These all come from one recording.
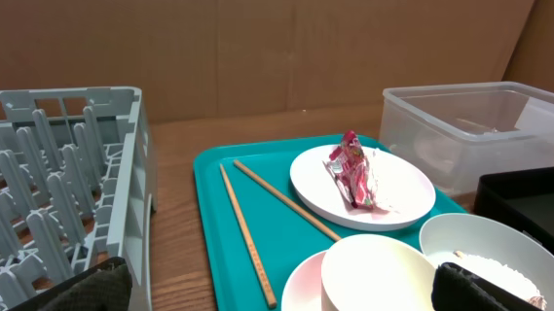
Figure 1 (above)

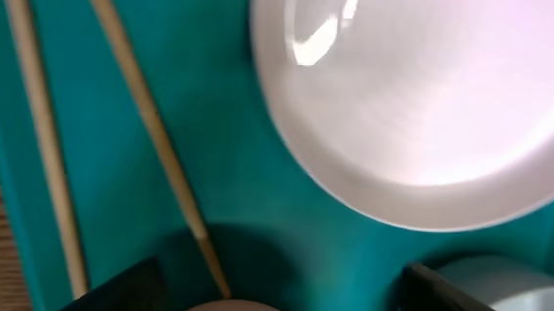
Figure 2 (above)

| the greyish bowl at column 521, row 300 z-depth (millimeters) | 140 |
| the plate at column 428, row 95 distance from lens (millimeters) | 147 |
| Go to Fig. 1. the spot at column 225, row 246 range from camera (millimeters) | 323 |
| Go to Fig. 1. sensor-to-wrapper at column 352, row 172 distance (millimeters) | 415 |
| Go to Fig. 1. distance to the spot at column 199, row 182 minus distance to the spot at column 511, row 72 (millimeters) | -454 |
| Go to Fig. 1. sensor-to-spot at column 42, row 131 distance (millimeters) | 397 |
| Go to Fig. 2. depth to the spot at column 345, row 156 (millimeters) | 150 |
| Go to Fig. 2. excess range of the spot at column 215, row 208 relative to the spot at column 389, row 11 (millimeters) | 28 |
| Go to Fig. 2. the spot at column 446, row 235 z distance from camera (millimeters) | 179 |
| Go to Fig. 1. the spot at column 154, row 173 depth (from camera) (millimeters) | 408 |
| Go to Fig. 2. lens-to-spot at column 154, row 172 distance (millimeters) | 157 |
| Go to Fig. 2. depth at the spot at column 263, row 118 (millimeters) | 153 |
